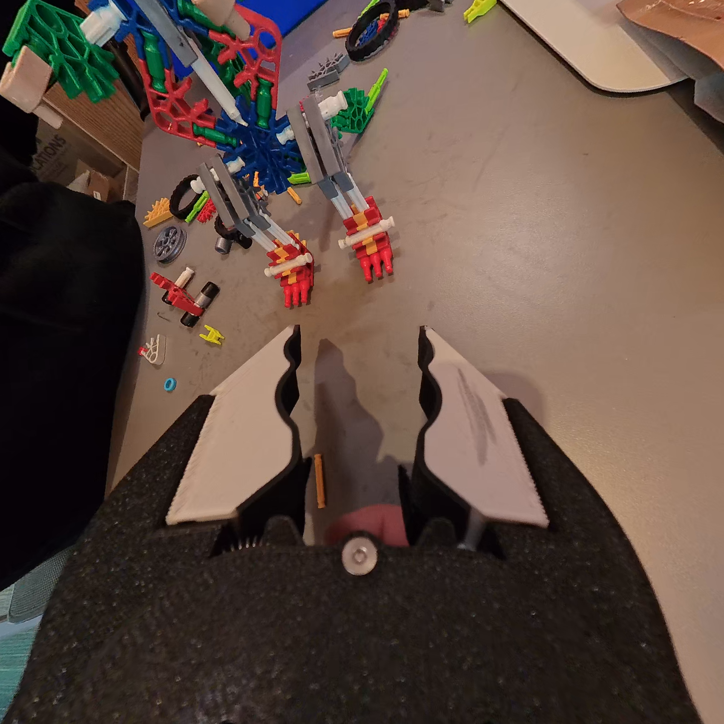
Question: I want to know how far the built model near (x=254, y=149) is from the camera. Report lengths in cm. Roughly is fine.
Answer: 13 centimeters

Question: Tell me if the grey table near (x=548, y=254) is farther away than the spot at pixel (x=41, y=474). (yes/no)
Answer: no

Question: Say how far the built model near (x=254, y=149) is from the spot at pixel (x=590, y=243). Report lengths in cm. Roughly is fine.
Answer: 15 centimeters

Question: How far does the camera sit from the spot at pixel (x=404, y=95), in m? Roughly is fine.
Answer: 0.21 meters

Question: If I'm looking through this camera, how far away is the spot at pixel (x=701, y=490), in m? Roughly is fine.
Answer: 0.10 meters

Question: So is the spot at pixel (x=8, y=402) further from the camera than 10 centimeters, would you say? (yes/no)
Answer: yes

